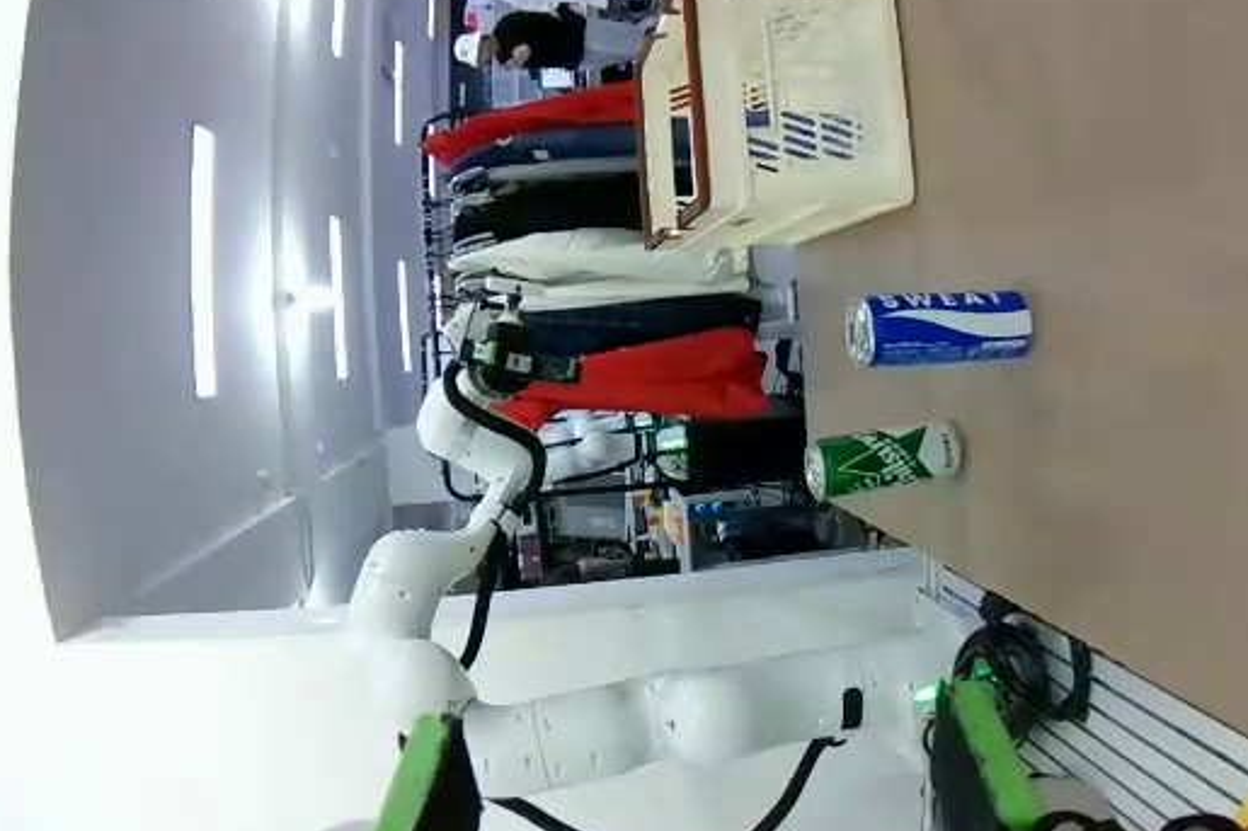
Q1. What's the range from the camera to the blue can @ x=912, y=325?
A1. Somewhere near 60.2 centimeters.

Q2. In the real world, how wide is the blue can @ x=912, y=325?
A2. Roughly 4.9 centimeters.

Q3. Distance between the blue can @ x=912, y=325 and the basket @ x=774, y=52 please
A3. I get 31.6 centimeters.

